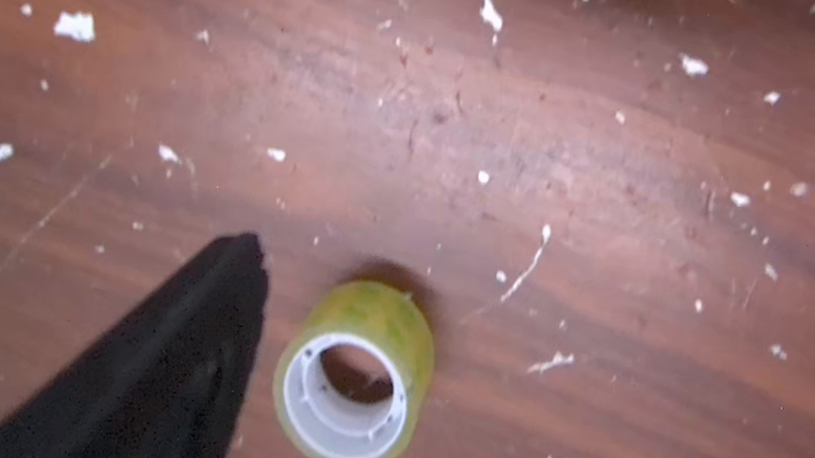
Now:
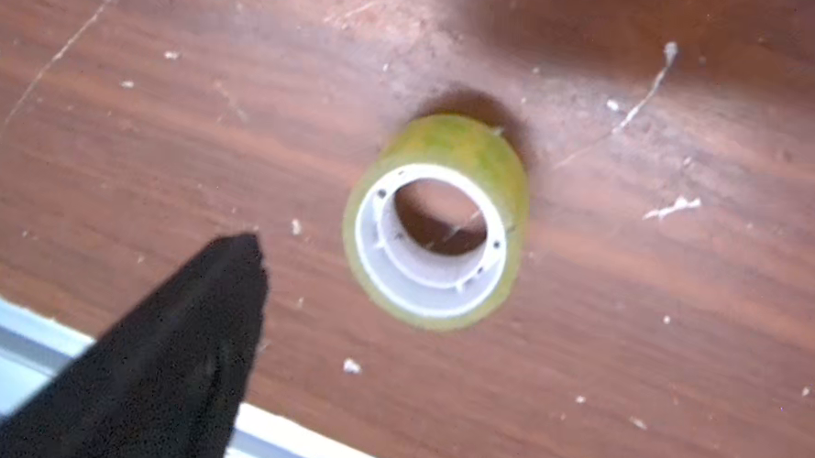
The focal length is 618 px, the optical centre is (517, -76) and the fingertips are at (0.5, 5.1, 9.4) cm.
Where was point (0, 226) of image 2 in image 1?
out of view
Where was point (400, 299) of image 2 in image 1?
[320, 448]
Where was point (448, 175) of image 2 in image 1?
[361, 342]
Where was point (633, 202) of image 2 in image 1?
[518, 358]
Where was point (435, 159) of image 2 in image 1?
[351, 329]
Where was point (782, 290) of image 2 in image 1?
[642, 435]
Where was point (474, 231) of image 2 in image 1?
[387, 382]
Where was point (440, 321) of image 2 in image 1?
out of view
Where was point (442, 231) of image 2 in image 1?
[361, 380]
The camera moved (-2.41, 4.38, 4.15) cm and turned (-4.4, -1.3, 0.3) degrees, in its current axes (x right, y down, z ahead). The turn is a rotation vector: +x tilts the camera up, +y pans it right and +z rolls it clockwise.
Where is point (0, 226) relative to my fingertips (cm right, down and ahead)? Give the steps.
In image 1: out of view, so can't triangulate
Estimated depth ~ 18.3 cm
Right of the camera ~ -15.4 cm
Down from the camera ~ 8.4 cm
Offset = (right, down, depth) - fingertips = (-15.4, 8.4, 18.3) - (0.5, 5.1, 9.4) = (-15.9, 3.3, 8.9) cm
Between the fingers? no
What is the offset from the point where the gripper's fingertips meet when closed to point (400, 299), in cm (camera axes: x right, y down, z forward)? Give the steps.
In image 1: (320, 448)
Lens distortion: small, but non-square pixels can throw off triangulation
Estimated depth ~ 14.9 cm
Right of the camera ~ -2.9 cm
Down from the camera ~ 8.5 cm
Offset = (right, down, depth) - fingertips = (-2.9, 8.5, 14.9) - (0.5, 5.1, 9.4) = (-3.4, 3.4, 5.5) cm
Between the fingers? no
